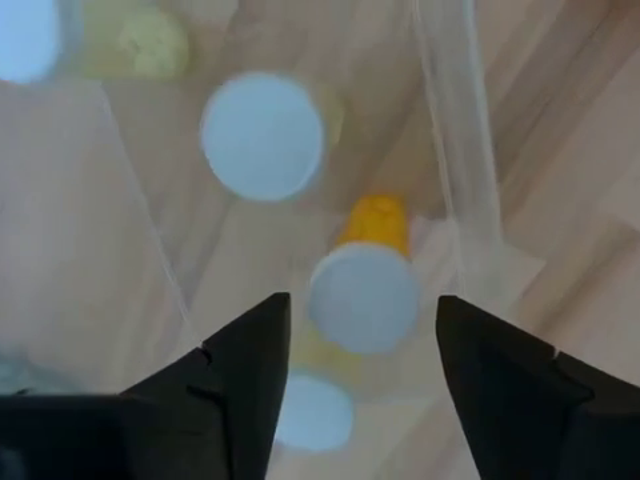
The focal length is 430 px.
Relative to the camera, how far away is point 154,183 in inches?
6.65

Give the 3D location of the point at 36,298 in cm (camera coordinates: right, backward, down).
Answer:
(-13.0, -20.0, 2.7)

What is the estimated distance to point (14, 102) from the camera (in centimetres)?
16.6

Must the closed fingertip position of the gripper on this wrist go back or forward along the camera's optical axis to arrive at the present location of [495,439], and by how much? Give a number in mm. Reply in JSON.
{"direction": "back", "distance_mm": 33}

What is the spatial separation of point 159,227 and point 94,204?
29 mm

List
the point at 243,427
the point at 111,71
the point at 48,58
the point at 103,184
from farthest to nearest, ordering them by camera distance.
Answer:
the point at 103,184 → the point at 111,71 → the point at 48,58 → the point at 243,427

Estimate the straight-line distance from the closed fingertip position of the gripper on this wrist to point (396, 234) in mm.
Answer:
32

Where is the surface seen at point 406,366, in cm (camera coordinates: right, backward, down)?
(3.6, -17.9, 5.3)

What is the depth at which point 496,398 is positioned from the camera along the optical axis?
7.5 cm

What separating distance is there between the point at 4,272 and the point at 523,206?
221 millimetres

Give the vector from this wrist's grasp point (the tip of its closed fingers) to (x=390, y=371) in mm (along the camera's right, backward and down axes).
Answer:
(16, -72, 35)

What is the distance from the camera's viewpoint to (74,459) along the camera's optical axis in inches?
1.41

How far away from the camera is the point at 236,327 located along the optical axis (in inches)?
3.34

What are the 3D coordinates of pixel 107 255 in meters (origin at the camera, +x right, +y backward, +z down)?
(-0.090, -0.185, 0.007)

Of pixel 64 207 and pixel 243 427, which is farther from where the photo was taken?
pixel 64 207

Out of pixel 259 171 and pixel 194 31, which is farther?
pixel 194 31

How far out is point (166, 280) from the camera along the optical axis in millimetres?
184

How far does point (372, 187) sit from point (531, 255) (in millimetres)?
62

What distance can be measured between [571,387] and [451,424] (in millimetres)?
140

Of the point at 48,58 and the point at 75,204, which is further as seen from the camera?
the point at 75,204

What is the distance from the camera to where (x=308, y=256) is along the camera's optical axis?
0.168m

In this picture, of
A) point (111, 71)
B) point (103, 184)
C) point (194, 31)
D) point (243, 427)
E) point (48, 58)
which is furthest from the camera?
point (103, 184)

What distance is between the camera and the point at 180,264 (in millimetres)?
180

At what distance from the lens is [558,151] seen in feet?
0.457

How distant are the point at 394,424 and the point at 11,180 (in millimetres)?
193

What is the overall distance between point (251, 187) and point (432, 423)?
14.6cm

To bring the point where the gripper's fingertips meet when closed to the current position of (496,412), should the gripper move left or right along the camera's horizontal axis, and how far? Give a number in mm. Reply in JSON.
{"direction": "right", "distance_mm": 18}
